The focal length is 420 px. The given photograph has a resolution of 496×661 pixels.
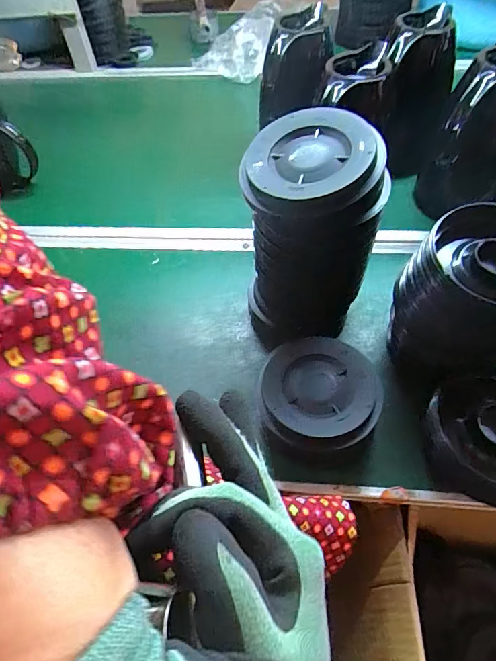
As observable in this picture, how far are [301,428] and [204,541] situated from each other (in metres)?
0.227

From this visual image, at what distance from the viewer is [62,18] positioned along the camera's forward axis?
858 mm

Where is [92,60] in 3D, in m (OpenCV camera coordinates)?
(-0.348, -0.604, 0.950)

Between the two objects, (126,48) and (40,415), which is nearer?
(40,415)

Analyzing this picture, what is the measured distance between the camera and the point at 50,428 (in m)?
0.138

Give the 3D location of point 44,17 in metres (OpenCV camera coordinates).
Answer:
(-0.416, -0.639, 0.867)

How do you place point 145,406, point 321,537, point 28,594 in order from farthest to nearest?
1. point 321,537
2. point 145,406
3. point 28,594

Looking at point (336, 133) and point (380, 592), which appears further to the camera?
point (380, 592)

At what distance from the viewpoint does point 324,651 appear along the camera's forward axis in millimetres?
174

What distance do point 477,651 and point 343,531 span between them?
0.362 metres

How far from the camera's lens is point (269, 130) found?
1.252ft

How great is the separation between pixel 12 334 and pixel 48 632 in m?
0.099

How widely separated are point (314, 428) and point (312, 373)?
5.9 centimetres

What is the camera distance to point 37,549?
0.129m

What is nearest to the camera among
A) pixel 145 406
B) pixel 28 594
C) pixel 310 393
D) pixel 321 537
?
pixel 28 594

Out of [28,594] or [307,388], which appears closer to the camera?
[28,594]

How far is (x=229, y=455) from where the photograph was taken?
220 millimetres

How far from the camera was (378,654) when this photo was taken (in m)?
0.397

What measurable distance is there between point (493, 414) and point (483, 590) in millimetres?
313

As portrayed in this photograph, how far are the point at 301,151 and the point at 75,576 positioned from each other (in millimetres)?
346

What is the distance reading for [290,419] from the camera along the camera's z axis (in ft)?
1.301

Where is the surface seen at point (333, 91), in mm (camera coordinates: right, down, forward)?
(100, -280, 497)

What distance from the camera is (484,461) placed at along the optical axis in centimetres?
39.1
